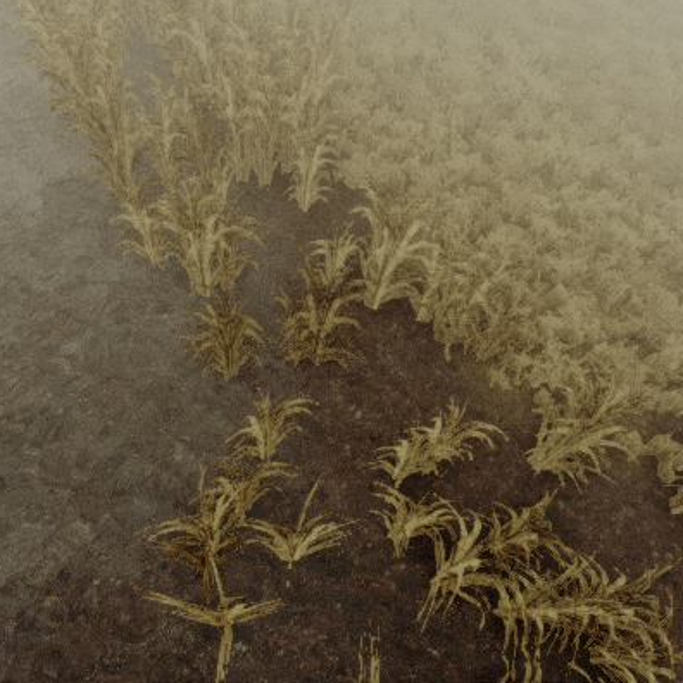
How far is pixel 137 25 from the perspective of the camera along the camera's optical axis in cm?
860

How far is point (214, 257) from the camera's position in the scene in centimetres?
624

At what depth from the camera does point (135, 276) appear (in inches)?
272

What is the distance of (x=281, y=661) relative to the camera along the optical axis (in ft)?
16.8

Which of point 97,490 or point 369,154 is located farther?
point 369,154

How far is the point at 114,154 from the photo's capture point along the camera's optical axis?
592 cm

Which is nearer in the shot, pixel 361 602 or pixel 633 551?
pixel 361 602

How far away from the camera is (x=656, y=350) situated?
728 centimetres

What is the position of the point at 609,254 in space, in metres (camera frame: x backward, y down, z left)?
(-8.07, -1.35, -4.11)

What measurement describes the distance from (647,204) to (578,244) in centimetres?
207

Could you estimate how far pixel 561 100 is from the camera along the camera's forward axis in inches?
363

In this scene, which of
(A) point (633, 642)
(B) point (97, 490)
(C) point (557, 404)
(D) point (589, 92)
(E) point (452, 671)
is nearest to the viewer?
(A) point (633, 642)

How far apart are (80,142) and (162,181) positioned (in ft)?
6.22

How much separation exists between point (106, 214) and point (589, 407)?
6263 mm

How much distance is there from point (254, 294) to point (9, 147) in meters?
4.10

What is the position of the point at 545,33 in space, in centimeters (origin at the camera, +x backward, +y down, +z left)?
(-1062, -637, -422)

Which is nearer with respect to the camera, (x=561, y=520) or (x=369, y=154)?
(x=561, y=520)

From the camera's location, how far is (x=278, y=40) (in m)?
7.03

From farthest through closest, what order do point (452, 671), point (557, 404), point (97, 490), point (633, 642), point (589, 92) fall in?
point (589, 92) > point (557, 404) > point (97, 490) > point (452, 671) > point (633, 642)

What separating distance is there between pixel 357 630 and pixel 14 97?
8488 millimetres

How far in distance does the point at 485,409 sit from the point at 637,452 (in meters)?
1.77

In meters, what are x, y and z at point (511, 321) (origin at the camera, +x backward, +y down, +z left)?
(-6.03, -0.24, -1.90)

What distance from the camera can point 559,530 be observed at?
19.5ft
